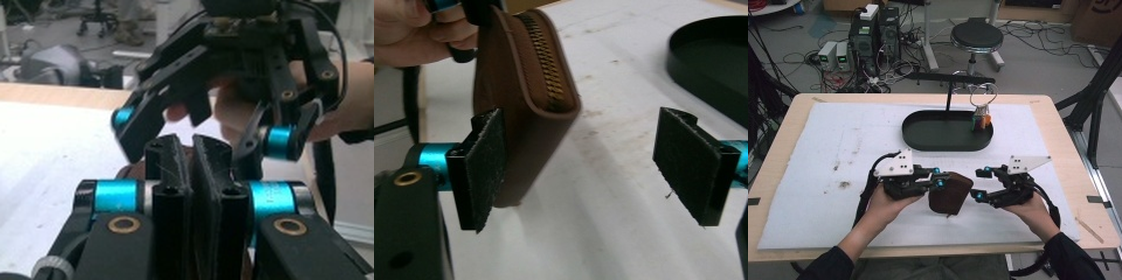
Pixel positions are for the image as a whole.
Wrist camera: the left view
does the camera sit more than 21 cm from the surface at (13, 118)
yes
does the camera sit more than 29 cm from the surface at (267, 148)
no
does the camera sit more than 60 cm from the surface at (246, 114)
no
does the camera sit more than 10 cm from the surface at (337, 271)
no
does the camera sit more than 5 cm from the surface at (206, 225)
yes
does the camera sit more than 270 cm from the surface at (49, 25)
yes
